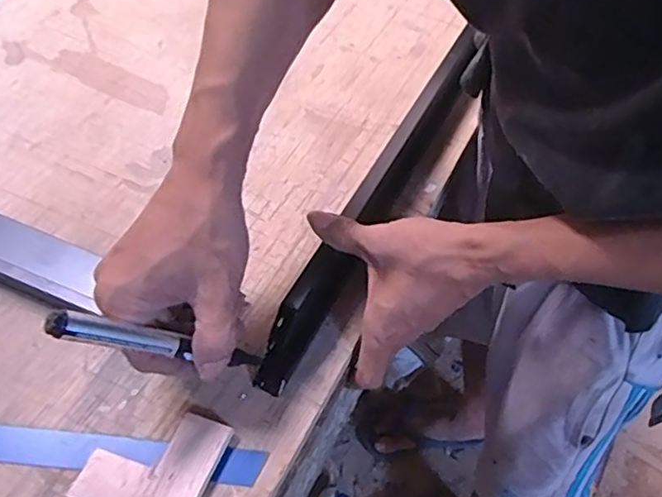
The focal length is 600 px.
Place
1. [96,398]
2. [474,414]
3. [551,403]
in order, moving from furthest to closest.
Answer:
[474,414]
[551,403]
[96,398]

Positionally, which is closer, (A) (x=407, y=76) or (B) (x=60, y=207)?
(B) (x=60, y=207)

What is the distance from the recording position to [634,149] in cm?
28.0

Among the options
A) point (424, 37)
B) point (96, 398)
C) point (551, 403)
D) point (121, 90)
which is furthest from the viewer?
point (424, 37)

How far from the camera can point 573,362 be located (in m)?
0.499

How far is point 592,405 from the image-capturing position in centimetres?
50.3

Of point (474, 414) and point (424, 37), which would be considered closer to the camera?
point (424, 37)

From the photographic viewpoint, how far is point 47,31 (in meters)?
0.660

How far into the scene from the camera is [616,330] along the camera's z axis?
458mm

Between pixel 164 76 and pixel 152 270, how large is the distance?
1.076ft

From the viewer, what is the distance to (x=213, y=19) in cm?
38.1

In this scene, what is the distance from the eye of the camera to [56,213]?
1.722 feet

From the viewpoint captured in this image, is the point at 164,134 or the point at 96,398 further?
the point at 164,134

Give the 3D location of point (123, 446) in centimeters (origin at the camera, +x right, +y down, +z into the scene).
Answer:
(-12.8, 12.8, 40.1)

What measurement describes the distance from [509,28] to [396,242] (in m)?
0.150

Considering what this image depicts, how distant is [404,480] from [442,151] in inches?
33.22

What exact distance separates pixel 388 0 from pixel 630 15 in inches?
19.81

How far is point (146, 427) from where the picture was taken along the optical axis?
1.355 ft

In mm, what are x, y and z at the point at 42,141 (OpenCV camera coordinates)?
(-241, -89, 569)

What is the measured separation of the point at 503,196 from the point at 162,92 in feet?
1.169

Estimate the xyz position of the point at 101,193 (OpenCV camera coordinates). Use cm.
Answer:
(-18.4, -4.3, 53.8)

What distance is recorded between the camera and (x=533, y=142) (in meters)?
0.365

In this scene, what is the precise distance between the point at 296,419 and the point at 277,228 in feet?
0.554
